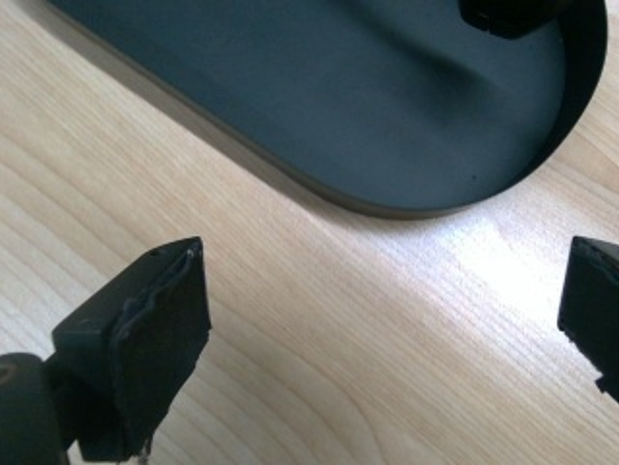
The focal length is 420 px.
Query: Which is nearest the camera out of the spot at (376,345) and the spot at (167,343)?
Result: the spot at (167,343)
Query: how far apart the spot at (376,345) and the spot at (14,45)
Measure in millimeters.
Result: 220 millimeters
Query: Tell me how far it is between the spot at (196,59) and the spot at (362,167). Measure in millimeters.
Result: 94 millimeters
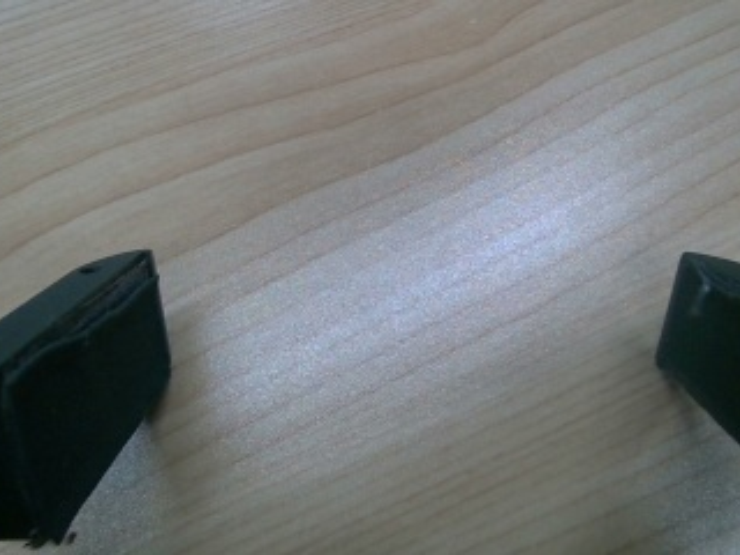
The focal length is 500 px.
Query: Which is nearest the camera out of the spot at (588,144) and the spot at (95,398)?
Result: the spot at (95,398)
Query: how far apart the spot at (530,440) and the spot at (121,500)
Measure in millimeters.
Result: 80 millimeters
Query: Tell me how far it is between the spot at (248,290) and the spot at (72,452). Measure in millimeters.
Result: 50 millimeters
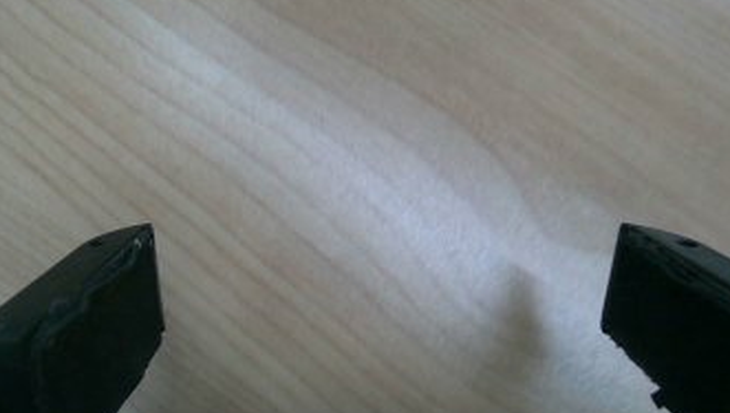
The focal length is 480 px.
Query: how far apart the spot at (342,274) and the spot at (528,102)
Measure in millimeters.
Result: 70 millimeters
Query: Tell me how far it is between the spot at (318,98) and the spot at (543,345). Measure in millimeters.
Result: 87 millimeters
